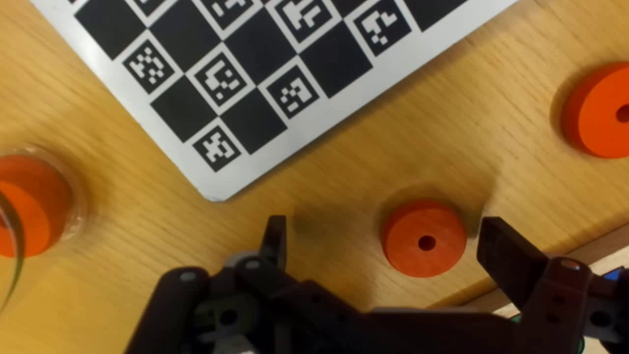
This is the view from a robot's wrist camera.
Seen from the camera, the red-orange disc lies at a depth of 163 mm.
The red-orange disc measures 38 mm across.
